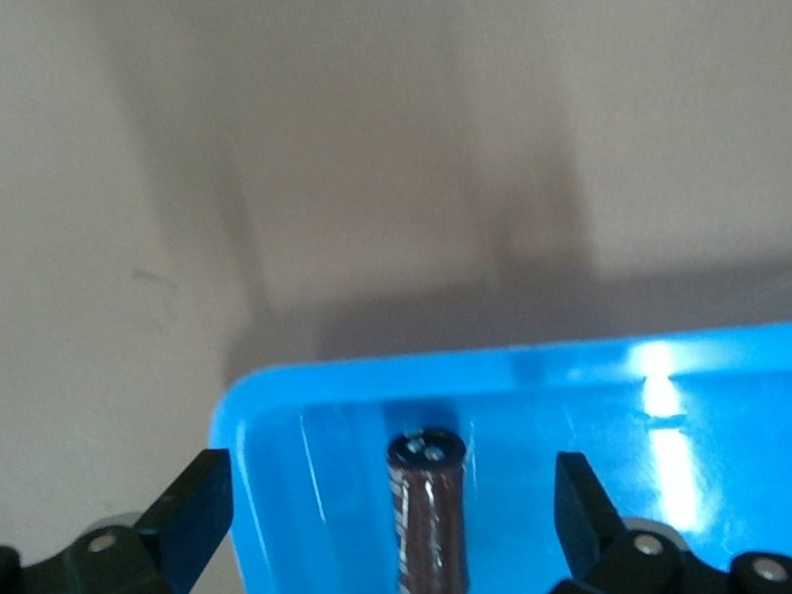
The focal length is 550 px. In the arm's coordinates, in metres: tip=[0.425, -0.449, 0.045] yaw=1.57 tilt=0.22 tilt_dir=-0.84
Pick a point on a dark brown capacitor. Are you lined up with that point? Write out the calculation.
Dark brown capacitor: pixel (425, 458)
Where the gripper would land: (423, 403)
Error right in the picture ≈ 0.004 m
Error up in the picture ≈ -0.011 m
Picture right, in the arm's axes = (cos(yaw), sin(yaw)) = (cos(1.57), sin(1.57)) = (0.001, 1.000)
Picture up, in the arm's axes = (-sin(yaw), cos(yaw)) = (-1.000, 0.001)
Move = error right · picture right + error up · picture up = 0.004 · (0.001, 1.000) + (-0.011) · (-1.000, 0.001) = (0.011, 0.004) m
New position = tip + move = (0.425, -0.449) + (0.011, 0.004) = (0.436, -0.445) m
Distance to move = √(0.011² + 0.004²) = 0.012 m
Lined up (within 0.02 m)? 0.012 < 0.02, so yes
